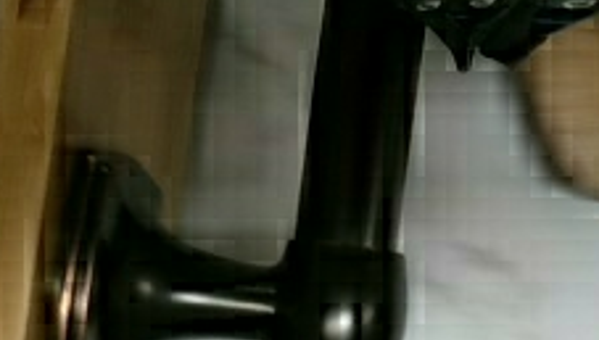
the point at [294, 183] depth value (centimetres)	26
depth reading for the point at [460, 238] (centimetres)	24
the point at [584, 217] camera depth (centimetres)	24
the point at [294, 183]–the point at [584, 217] distance (centimetres)	9
point-to-point distance the point at [431, 130]–the point at [460, 238] (centimetres)	3
